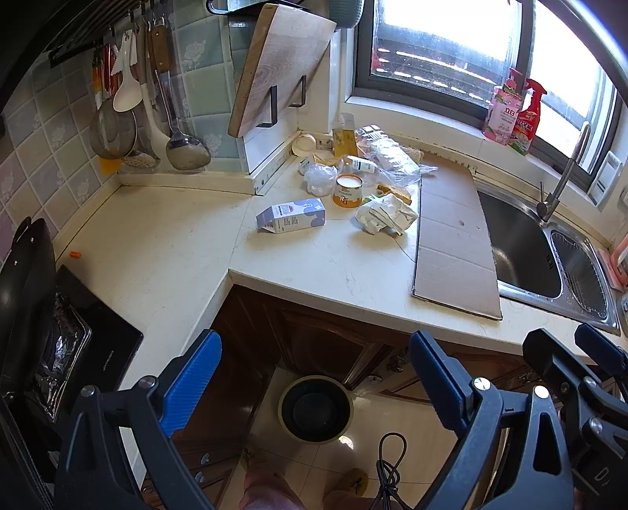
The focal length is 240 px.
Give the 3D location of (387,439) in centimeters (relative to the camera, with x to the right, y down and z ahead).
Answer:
(30.0, 69.6, 75.6)

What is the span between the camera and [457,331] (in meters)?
0.287

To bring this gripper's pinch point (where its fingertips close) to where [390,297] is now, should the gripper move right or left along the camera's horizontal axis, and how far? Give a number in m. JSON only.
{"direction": "right", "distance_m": 0.108}

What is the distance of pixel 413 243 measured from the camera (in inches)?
15.13

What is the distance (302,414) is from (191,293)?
0.749m

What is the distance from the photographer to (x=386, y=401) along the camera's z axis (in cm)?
85.7

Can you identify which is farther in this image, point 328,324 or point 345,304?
point 328,324

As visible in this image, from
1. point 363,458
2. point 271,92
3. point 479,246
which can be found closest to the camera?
point 271,92

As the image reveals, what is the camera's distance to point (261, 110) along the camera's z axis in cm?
34.2

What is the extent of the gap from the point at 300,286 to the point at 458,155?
0.615m

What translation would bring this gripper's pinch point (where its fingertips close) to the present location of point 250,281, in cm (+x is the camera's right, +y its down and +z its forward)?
(-9.3, -1.3, 22.2)

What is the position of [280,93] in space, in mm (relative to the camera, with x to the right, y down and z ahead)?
(-59, -317, 360)

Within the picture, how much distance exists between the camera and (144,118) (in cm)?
31.6

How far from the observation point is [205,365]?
9.5 cm

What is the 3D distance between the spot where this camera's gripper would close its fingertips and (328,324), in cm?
28.2

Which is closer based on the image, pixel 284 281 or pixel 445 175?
pixel 284 281

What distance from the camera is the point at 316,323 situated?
41.9 cm

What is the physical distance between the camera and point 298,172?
1.693 ft

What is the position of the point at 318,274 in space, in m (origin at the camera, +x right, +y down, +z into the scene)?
(0.008, 0.012, 0.345)

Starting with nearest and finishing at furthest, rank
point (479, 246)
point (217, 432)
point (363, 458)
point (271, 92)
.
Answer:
point (271, 92), point (479, 246), point (217, 432), point (363, 458)

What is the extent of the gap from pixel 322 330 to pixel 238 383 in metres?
0.305

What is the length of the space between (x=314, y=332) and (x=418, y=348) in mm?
371

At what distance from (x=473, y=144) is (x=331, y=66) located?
45.6cm

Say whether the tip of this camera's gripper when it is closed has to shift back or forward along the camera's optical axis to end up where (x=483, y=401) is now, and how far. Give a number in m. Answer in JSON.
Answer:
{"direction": "back", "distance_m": 0.075}

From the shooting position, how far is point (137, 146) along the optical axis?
1.207ft

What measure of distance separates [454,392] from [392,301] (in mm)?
260
